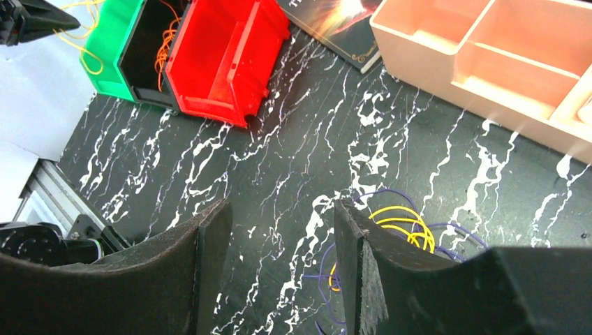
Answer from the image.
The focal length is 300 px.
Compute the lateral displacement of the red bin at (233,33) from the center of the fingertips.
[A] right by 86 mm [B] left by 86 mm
B
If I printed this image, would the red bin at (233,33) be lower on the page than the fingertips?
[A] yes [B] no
B
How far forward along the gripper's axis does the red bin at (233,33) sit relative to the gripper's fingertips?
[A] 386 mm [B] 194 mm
A
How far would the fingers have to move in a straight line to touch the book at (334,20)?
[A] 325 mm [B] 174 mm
A
